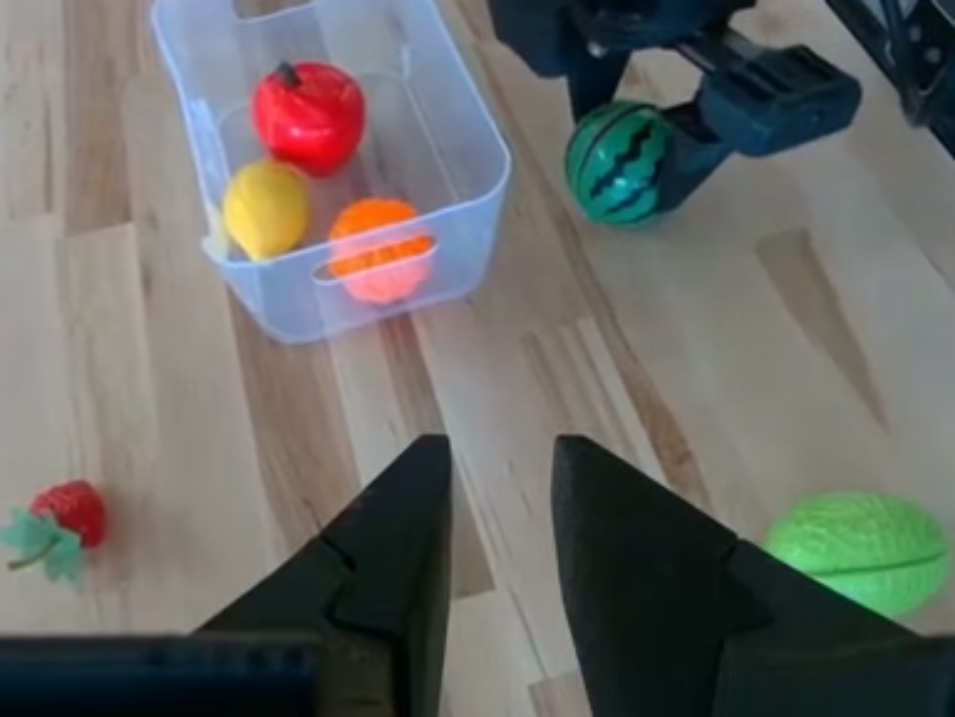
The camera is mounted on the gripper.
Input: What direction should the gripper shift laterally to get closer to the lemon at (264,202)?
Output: left
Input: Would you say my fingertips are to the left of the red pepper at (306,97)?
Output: nope
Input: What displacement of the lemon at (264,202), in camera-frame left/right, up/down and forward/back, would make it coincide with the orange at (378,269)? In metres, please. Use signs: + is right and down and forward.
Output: +0.058, +0.035, -0.031
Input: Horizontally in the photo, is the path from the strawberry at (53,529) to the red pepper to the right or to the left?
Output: right
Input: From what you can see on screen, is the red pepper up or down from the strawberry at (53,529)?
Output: up
